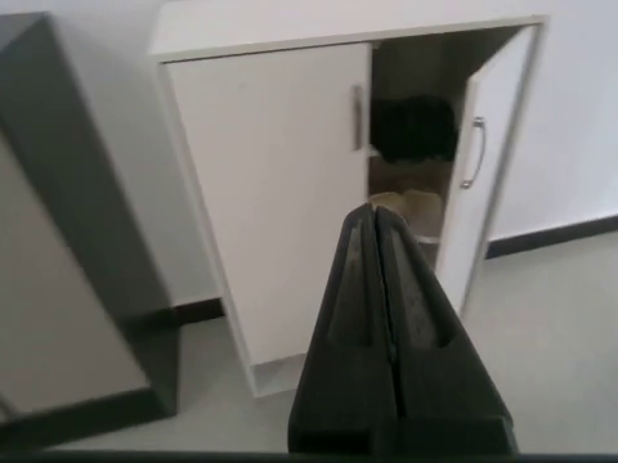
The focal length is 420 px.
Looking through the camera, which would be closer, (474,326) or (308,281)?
(308,281)

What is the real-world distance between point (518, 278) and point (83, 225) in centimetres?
103.3

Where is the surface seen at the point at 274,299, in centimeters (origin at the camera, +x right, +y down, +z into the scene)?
(-5.8, 11.8, 74.0)

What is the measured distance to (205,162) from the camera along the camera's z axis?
561 mm

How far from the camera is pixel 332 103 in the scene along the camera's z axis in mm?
546

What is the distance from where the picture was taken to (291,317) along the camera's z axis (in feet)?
2.549

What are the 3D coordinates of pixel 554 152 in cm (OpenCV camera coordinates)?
(62.4, -20.1, 102.7)

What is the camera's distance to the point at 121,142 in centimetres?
79.8

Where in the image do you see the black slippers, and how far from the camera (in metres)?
[415,130], 0.707 metres

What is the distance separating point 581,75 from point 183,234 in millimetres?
953

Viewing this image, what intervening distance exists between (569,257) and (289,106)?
102.0cm

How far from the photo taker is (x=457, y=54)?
2.414 ft

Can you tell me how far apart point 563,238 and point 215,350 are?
1.040 m

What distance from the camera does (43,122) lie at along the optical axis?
0.581 metres

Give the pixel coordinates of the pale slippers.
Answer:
(413, 202)

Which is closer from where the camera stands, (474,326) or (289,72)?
(289,72)

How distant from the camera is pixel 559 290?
1088 mm

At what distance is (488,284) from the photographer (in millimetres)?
1106

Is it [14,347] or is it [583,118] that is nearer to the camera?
[14,347]
